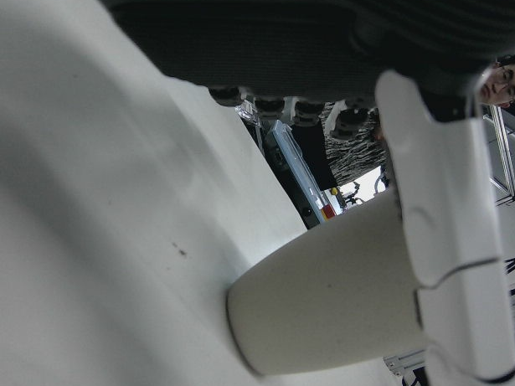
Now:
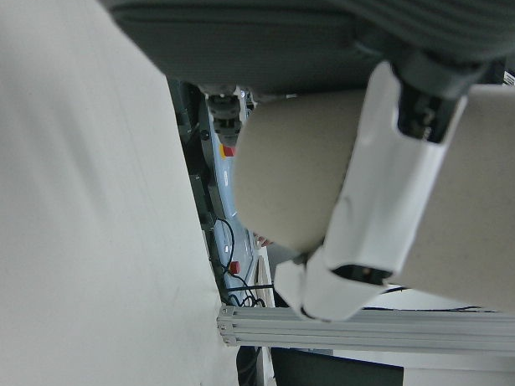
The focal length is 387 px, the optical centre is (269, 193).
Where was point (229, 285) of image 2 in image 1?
hidden
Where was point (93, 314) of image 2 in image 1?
out of view
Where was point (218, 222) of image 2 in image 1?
hidden
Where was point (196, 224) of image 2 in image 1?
hidden
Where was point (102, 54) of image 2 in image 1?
[274, 215]
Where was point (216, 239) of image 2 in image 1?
hidden
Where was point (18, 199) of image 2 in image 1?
[326, 379]
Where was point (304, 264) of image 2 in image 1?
on the gripper
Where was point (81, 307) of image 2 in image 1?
out of view
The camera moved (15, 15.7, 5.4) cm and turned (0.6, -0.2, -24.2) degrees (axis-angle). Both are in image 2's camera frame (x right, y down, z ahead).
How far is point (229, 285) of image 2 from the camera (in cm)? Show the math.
In image 1: hidden, so can't triangulate
Estimated depth ≈ 86.7 cm
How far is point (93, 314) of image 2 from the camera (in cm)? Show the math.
In image 1: out of view, so can't triangulate
Estimated depth ≈ 33.4 cm
